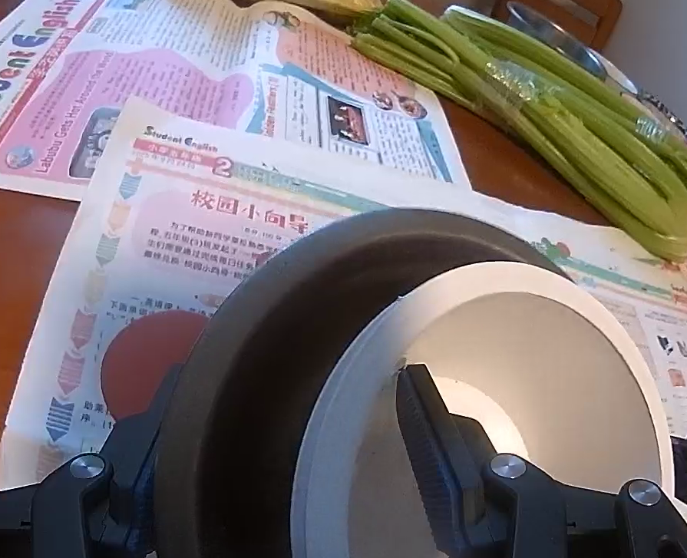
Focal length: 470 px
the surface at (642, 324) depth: 32 cm.
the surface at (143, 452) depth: 8 cm.
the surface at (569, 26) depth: 111 cm.
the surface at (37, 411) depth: 14 cm.
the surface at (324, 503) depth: 8 cm.
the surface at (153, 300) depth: 19 cm.
